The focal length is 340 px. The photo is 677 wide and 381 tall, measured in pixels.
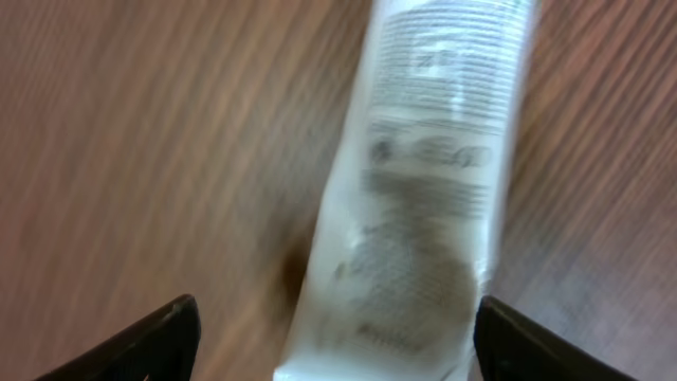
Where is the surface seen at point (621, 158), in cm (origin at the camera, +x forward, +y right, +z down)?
(13.8, 11.6, -1.2)

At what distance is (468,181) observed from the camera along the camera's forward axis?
0.102 m

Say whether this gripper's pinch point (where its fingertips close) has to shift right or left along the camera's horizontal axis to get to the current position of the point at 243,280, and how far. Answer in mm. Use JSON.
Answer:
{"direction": "left", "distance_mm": 43}

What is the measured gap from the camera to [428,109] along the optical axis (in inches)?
4.11

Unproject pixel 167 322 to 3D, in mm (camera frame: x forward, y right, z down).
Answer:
(78, -38, 31)

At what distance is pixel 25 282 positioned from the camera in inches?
6.98

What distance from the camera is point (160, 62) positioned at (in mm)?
161

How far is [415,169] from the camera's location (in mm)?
107

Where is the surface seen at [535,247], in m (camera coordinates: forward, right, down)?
(0.144, 0.085, 0.025)

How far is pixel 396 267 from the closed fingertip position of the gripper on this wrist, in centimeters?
2.7

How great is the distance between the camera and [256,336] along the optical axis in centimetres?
16.3

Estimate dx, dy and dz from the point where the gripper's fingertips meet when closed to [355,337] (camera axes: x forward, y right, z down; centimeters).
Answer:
(2.3, 0.7, 1.6)

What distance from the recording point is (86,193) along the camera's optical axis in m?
0.170

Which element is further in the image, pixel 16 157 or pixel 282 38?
pixel 16 157

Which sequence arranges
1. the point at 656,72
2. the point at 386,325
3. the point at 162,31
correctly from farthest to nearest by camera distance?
the point at 162,31 → the point at 656,72 → the point at 386,325

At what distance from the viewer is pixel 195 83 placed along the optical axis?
6.26 inches

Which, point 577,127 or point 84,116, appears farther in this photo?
point 84,116

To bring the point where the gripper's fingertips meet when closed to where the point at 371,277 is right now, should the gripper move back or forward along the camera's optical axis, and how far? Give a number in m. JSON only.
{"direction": "forward", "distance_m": 0.019}

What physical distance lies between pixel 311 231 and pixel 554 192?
0.344 ft

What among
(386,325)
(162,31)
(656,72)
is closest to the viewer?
(386,325)

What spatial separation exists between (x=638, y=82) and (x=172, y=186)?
0.670 feet

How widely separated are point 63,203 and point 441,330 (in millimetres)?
186

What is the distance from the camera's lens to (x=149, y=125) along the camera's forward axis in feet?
0.535

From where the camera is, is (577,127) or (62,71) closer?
(577,127)

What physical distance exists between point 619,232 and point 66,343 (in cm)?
26.7

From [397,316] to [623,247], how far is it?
10.4cm

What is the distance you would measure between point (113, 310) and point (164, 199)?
0.210 ft
